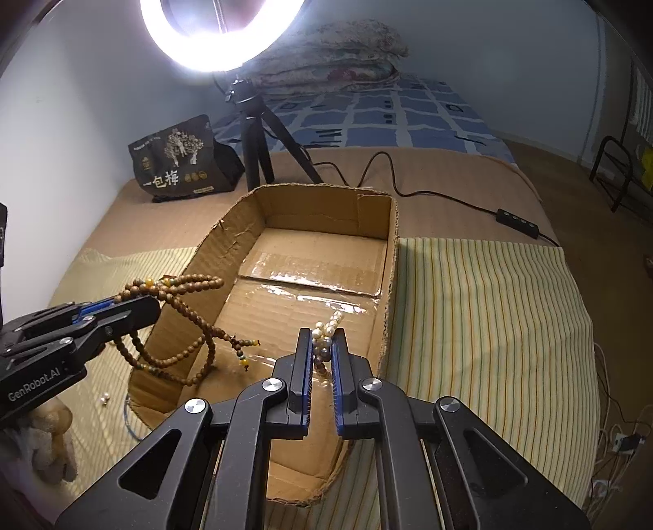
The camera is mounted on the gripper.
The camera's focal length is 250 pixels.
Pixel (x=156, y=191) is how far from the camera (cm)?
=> The camera sees pixel (x=156, y=191) at a depth of 41 centimeters.
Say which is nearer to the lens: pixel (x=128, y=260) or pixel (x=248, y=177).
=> In this photo, of pixel (x=128, y=260) and pixel (x=248, y=177), the one closer to the camera is pixel (x=248, y=177).
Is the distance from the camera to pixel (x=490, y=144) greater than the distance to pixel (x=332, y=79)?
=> no
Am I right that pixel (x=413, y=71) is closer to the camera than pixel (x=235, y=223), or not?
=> no
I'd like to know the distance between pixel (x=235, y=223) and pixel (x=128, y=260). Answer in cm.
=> The straight-line distance between pixel (x=235, y=223) and pixel (x=128, y=260) is 24 centimeters.
